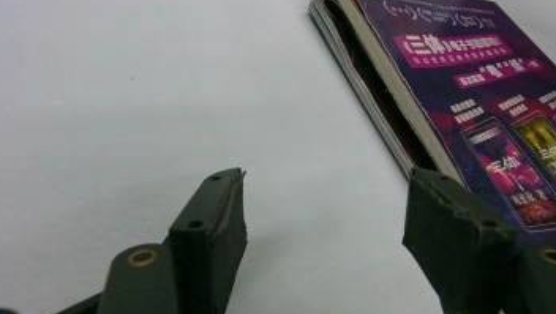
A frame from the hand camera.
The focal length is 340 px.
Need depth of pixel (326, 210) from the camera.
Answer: 149mm
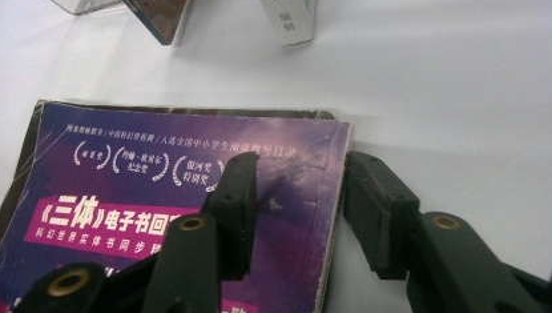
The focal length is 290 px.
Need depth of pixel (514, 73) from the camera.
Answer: 103mm
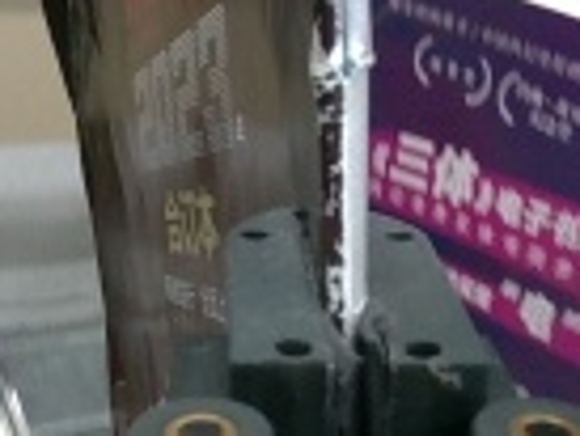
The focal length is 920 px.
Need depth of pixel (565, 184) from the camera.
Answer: 248mm
